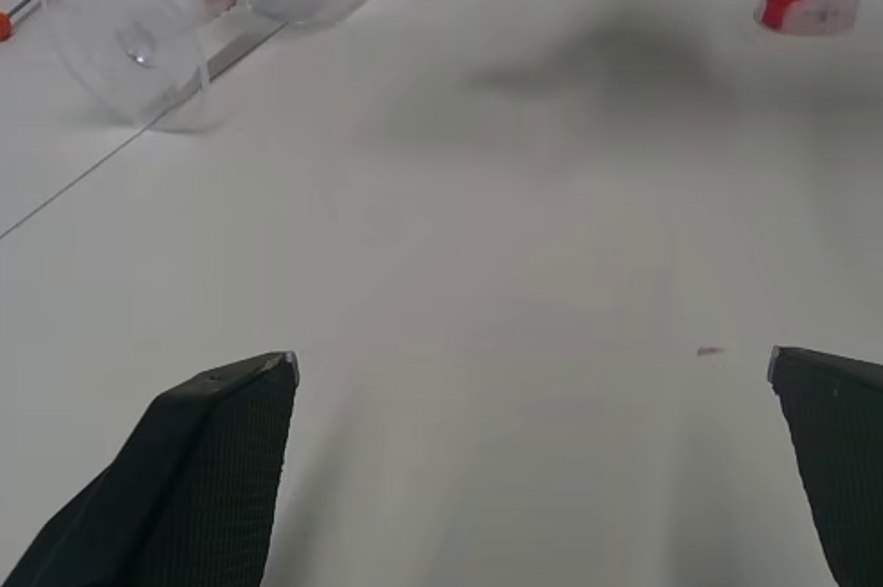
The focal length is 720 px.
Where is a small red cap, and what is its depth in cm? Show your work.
Location: (799, 6)
Edge pixels: (759, 6), (858, 6)
Size in the image = 858 - 759 = 99 px
True size ≈ 4.2 cm
Distance from the camera = focal length × true size / size in the image = 720 × 4.2 / 99 = 30.5 cm
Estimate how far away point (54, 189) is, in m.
0.255
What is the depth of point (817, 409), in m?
0.094
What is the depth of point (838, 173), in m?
0.224
